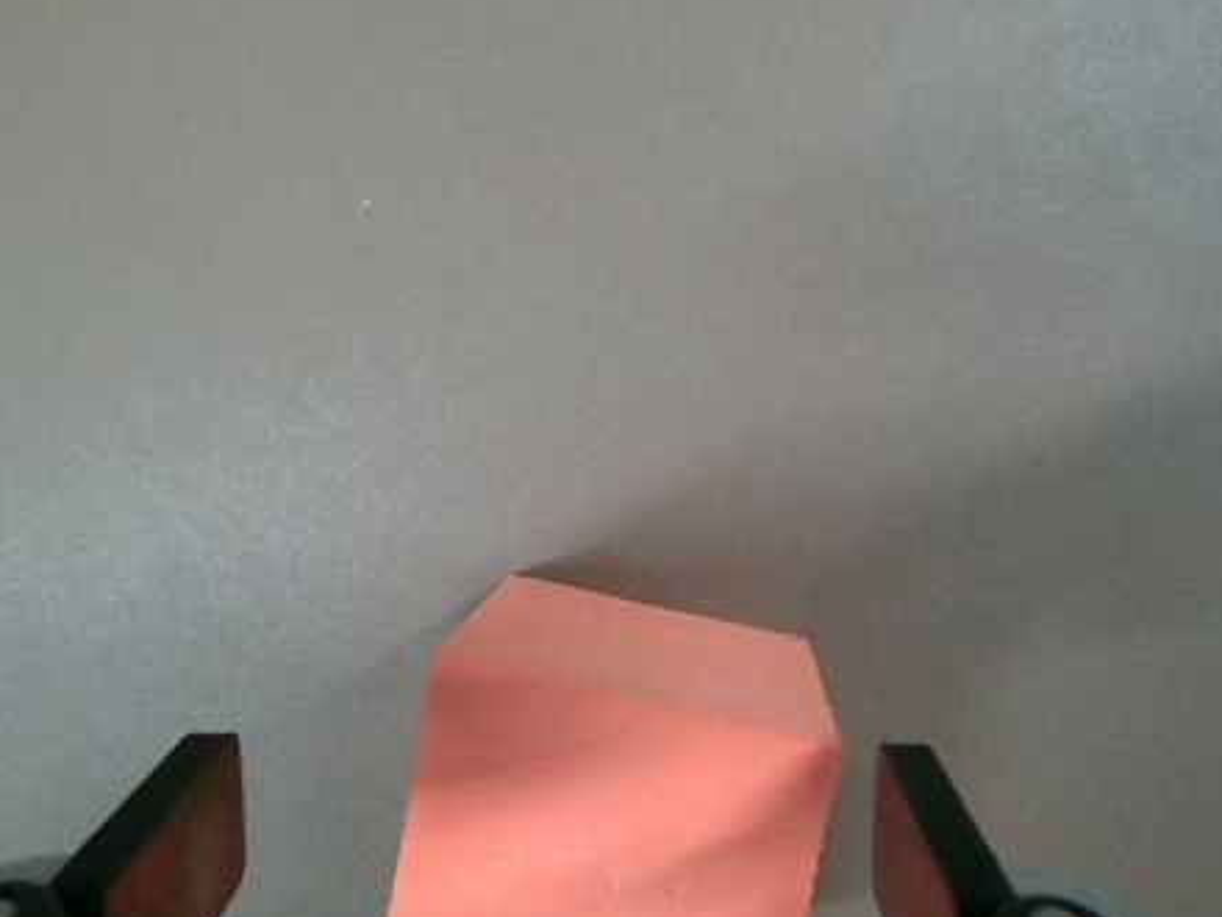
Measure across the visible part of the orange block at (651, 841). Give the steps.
True size ≈ 6.1 cm
Edges: (411, 798), (813, 870)
Apparent size = √((813 - 411)² + (870 - 798)²) = 408 px
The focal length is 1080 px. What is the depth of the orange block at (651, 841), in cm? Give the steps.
Distance = focal length · true size / apparent size = 1080 · 6.1 / 408 = 16.1 cm
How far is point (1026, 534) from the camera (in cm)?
21.0
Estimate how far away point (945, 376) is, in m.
0.211
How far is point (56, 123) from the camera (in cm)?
22.7
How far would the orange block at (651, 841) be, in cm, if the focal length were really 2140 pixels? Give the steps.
Distance = focal length · true size / apparent size = 2140 · 6.1 / 408 = 32.0 cm
